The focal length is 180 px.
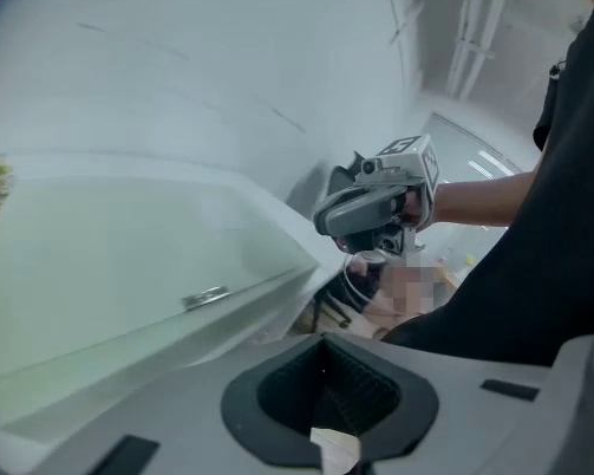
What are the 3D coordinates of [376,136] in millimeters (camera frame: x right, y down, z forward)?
(782, -1040, 1559)

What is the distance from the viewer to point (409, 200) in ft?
0.592

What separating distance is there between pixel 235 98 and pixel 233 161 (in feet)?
0.826

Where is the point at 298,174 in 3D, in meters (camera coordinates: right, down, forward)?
(0.003, -0.403, 1.101)

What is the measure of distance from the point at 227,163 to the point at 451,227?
2.440 meters

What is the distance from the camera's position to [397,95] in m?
1.304

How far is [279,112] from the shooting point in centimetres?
71.1

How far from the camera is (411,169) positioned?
0.174 metres

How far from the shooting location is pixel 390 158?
0.193 m

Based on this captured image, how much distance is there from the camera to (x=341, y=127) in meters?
1.095

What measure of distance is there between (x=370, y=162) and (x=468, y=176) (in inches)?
97.39

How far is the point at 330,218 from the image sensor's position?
0.159 m

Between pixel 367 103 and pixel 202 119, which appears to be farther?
pixel 367 103

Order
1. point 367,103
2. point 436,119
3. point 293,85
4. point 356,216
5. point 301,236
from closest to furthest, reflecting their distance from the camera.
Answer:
point 356,216, point 301,236, point 293,85, point 367,103, point 436,119

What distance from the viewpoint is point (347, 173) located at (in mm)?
984

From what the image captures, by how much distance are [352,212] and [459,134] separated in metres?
2.704

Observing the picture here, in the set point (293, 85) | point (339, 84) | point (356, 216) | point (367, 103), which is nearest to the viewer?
point (356, 216)

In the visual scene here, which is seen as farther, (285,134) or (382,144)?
(382,144)

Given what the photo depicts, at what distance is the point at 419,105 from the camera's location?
1694 mm

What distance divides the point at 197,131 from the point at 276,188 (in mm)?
557

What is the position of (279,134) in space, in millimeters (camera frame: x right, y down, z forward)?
(-94, -499, 796)

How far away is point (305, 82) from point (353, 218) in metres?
0.869

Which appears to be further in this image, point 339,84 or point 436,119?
point 436,119
